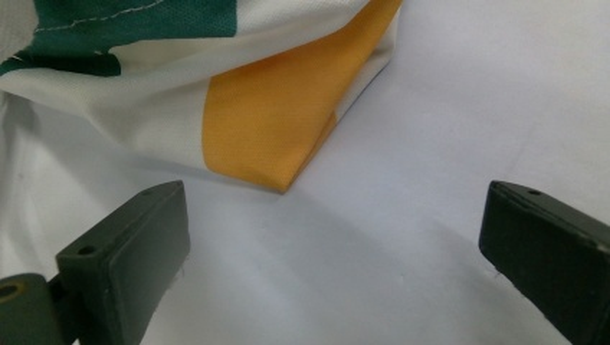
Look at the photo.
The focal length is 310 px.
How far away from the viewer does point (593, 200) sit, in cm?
roughly 11.3 cm
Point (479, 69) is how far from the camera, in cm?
roughly 14.6 cm
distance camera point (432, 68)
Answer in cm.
roughly 15.1 cm
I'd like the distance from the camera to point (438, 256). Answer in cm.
roughly 11.5 cm
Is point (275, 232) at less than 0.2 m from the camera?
yep
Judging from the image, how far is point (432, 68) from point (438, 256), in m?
roughly 0.090 m
